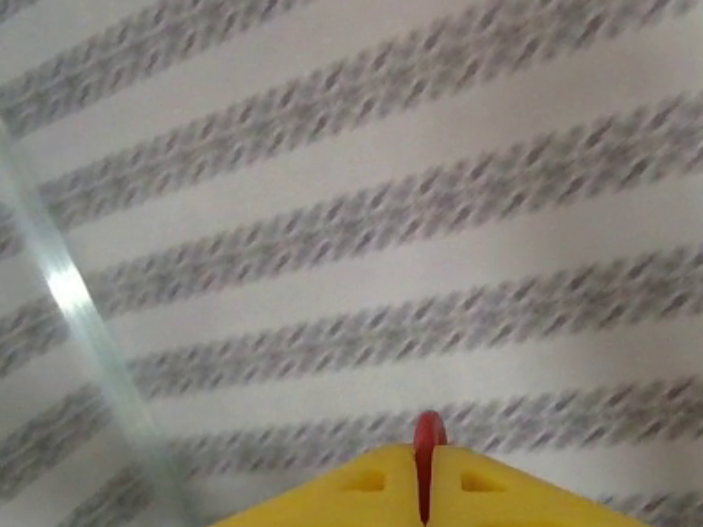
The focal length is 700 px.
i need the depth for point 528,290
Approx. 704 millimeters.
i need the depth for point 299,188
Approx. 786 millimeters.
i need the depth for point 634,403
Approx. 698 millimeters.
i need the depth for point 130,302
Approx. 982 millimeters.
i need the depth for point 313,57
Approx. 714 millimeters.
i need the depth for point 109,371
Approx. 1032 millimeters.
